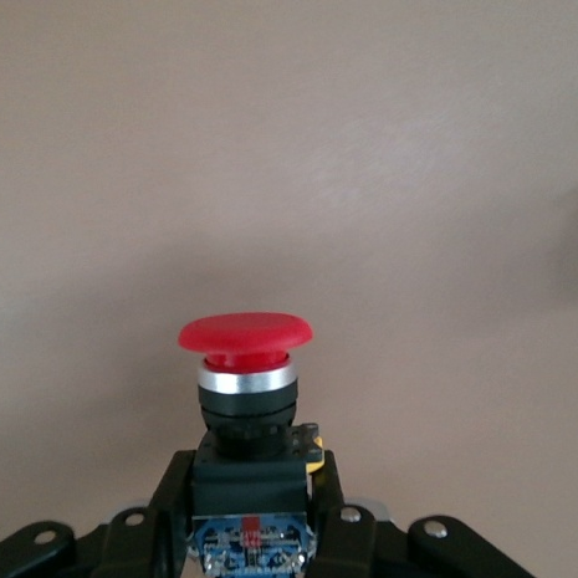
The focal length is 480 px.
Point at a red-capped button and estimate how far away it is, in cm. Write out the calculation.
Location: (239, 342)
Opposite edges: (183, 347), (311, 338)
Span in pixels = sqrt((311 - 183)^2 + (347 - 338)^2) = 128 px
Physical span ≈ 3.8 cm
Distance from the camera = focal length * physical span / span in pixels = 480 * 3.8 / 128 = 14.2 cm
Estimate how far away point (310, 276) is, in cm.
33.1
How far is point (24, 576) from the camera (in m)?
0.097
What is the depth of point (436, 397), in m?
0.346
